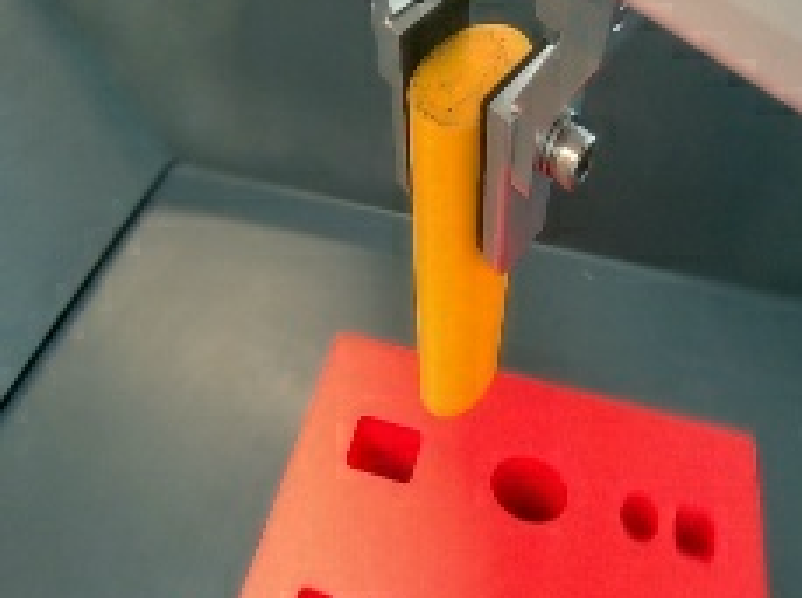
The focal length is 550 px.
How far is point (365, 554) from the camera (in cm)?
25.7
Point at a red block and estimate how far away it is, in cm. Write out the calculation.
Position in the image: (597, 557)
Opposite edges: (260, 547), (761, 547)
Size in the image = 761 - 260 = 501 px
True size: about 23.4 cm
Distance from the camera = focal length * true size / size in the image = 550 * 23.4 / 501 = 25.7 cm
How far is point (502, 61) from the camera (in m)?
0.133
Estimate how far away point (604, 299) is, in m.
0.390
